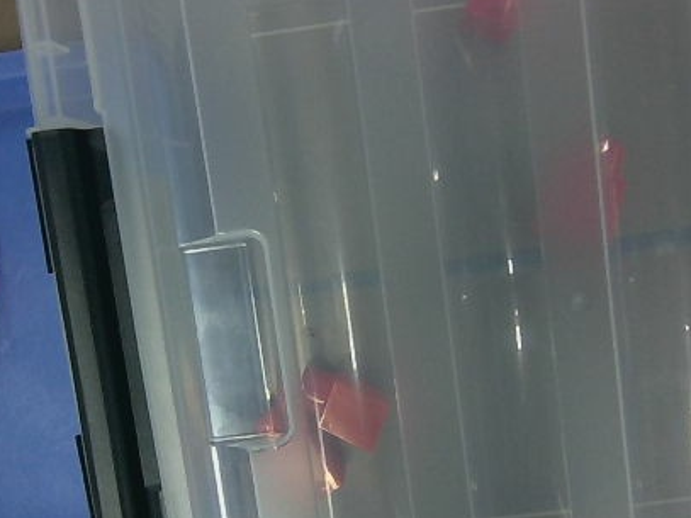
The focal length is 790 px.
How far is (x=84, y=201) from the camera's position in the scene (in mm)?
295

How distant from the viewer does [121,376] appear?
0.30 meters

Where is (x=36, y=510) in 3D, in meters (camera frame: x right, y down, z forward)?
(-0.194, 0.157, 0.478)

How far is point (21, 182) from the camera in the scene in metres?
0.47

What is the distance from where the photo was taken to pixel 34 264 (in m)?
0.47

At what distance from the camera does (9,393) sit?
1.553 feet

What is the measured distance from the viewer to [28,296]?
470 millimetres

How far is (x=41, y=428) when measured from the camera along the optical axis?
1.556 ft

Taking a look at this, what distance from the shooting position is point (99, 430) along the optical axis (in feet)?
0.97

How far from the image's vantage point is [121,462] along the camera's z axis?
0.976ft

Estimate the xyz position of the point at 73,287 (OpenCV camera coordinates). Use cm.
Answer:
(-10.3, 1.1, 29.6)
